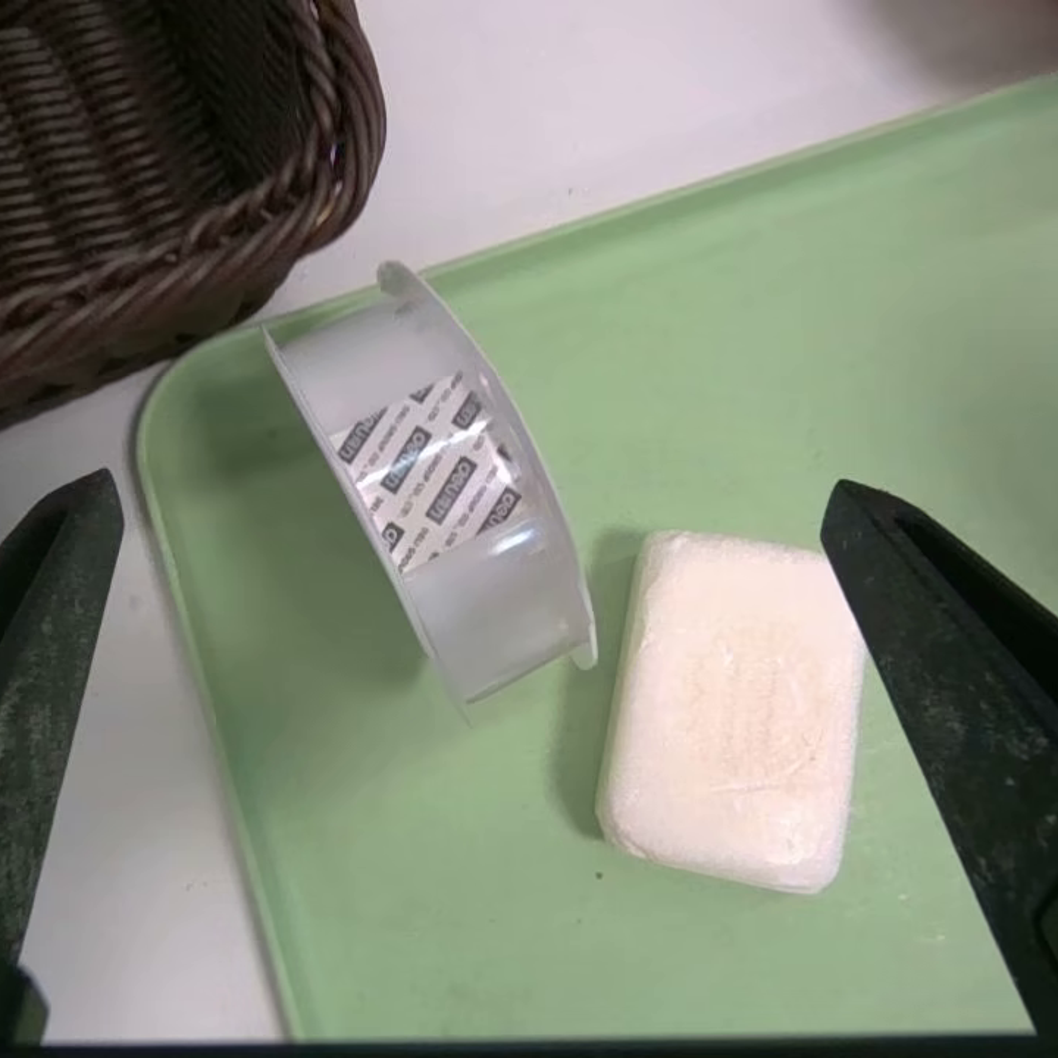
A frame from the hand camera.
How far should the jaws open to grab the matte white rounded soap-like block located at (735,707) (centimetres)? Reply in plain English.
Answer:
A gripper closing on the matte white rounded soap-like block located at (735,707) needs an opening of about 6.0 centimetres.
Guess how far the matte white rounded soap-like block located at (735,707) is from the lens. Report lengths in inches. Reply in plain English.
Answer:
In this image, the depth of the matte white rounded soap-like block located at (735,707) is roughly 9.3 inches.
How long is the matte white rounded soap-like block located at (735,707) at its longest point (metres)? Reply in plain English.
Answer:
A ruler laid along the matte white rounded soap-like block located at (735,707) would read about 0.085 metres.
